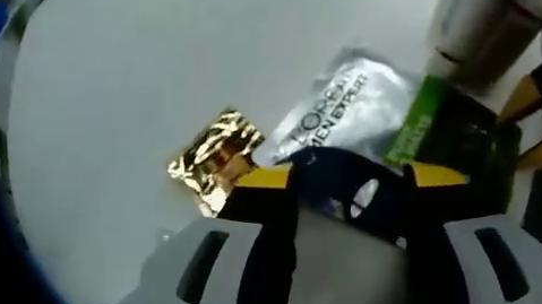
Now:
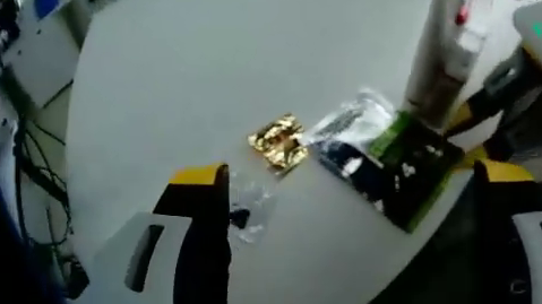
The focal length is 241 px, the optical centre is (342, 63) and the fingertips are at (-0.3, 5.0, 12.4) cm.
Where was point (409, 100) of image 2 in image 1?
[441, 52]
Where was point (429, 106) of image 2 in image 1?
[480, 61]
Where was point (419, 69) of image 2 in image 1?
[471, 3]
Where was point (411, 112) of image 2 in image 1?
[445, 75]
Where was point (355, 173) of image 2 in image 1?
[370, 205]
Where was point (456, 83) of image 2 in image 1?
[534, 21]
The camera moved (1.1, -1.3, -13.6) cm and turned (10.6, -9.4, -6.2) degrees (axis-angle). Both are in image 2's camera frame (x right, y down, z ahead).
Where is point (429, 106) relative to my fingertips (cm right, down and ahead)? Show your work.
Match in image 1: (480, 61)
Lens distortion: significant, but it mostly cancels in the depth
Without the rotation = (480, 61) rotated by (-10.6, 9.4, 6.2) degrees = (539, 128)
Disparity in x = 539 - 429 = 110 px
Pixels from centre = 539 - 342 = 197 px
Depth = (focal length * move right - pixels from centre * move ahead) / disparity = (241 * 1.1 - 197 * (-13.6)) / 110 = (265.1 - (-2679.2)) / 110 = 2944.3 / 110 = 26.8 cm
Right of the camera ~ 10.2 cm
Down from the camera ~ 5.1 cm
From the fingertips = (right, down, depth) - fingertips = (10.2, 5.1, 26.8) - (-0.3, 5.0, 12.4) = (10.5, 0.1, 14.4) cm
Would closing now pinch that exact spot? no
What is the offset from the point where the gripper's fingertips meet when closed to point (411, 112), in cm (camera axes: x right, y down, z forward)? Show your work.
Match in image 1: (445, 75)
Lens distortion: small
Without the rotation = (445, 75) rotated by (-10.6, 9.4, 6.2) degrees = (496, 139)
Disparity in x = 496 - 411 = 85 px
Pixels from centre = 496 - 342 = 154 px
Depth = (focal length * move right - pixels from centre * move ahead) / disparity = (241 * 1.1 - 154 * (-13.6)) / 85 = (265.1 - (-2094.4)) / 85 = 2359.5 / 85 = 27.8 cm
Right of the camera ~ 8.3 cm
Down from the camera ~ 5.9 cm
From the fingertips = (right, down, depth) - fingertips = (8.3, 5.9, 27.8) - (-0.3, 5.0, 12.4) = (8.6, 0.9, 15.4) cm
Would closing now pinch that exact spot? no
